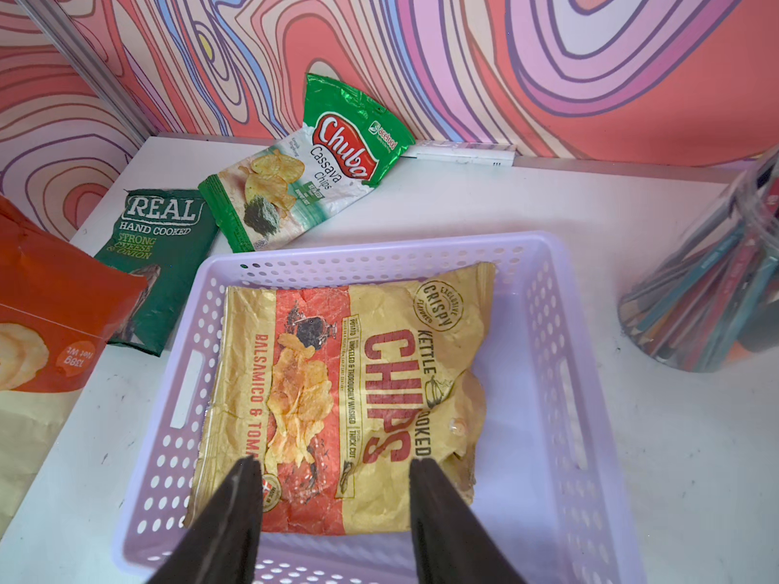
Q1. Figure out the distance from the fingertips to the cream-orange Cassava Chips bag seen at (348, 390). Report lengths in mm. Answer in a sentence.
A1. The cream-orange Cassava Chips bag seen at (348, 390) lies roughly 213 mm from the fingertips.

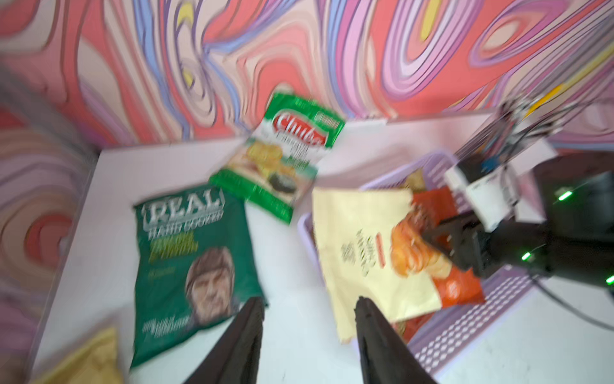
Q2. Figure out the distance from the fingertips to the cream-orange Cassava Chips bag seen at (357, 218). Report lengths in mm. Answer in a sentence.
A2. The cream-orange Cassava Chips bag seen at (357, 218) lies roughly 284 mm from the fingertips.

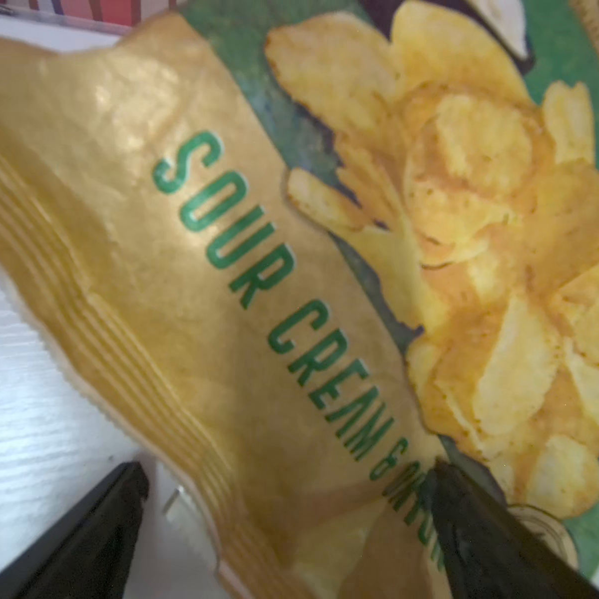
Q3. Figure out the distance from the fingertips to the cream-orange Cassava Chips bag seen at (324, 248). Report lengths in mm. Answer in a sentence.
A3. The cream-orange Cassava Chips bag lies roughly 63 mm from the fingertips.

